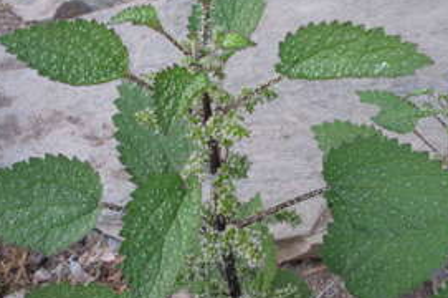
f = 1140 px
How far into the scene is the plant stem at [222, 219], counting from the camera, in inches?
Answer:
That's 21.2 in.
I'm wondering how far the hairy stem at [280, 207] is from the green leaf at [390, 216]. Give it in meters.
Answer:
I'd say 0.052 m.
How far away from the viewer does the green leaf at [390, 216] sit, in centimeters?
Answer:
It's roughly 52.4 cm from the lens.
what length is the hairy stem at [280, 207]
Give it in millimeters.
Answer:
It measures roughly 47 mm.
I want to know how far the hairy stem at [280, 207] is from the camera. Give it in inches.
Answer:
21.0 in from the camera.
